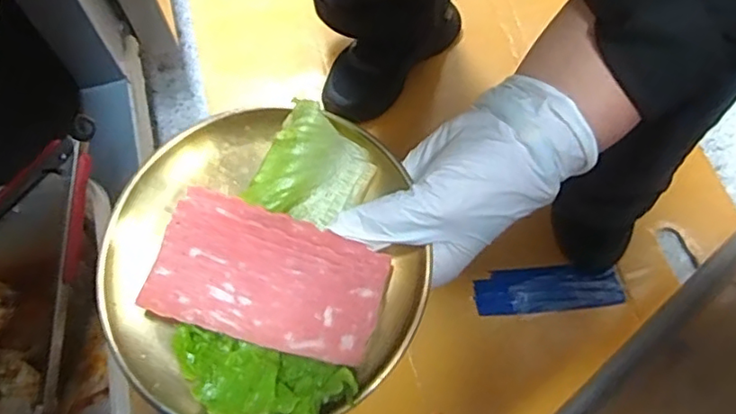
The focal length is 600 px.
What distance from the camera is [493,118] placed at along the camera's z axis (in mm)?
300

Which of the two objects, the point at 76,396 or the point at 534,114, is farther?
the point at 76,396

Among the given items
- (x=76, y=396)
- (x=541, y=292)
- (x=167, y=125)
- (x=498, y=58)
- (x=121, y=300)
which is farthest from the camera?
(x=498, y=58)

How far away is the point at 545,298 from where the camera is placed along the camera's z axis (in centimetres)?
71.2

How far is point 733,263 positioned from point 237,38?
2.190 ft

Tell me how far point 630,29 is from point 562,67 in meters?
0.034

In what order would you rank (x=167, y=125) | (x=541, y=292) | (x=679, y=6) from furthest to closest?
(x=167, y=125), (x=541, y=292), (x=679, y=6)

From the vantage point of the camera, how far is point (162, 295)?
29.5cm

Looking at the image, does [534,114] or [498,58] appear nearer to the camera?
[534,114]

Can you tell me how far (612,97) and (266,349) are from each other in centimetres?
20.3

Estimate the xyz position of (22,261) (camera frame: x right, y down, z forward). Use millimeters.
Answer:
(-325, 51, 564)

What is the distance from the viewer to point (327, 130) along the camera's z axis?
12.08 inches

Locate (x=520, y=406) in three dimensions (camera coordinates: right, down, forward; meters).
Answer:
(0.163, 0.214, 0.644)

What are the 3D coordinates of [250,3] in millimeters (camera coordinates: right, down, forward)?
(-178, -309, 911)

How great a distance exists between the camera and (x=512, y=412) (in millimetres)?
643

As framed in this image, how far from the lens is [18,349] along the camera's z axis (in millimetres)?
523

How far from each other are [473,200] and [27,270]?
470mm

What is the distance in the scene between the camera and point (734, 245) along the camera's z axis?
0.577 m

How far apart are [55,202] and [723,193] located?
75.9 centimetres

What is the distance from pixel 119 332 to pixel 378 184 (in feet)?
0.493

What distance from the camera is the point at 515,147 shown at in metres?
0.289

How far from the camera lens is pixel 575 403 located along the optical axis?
1.727ft
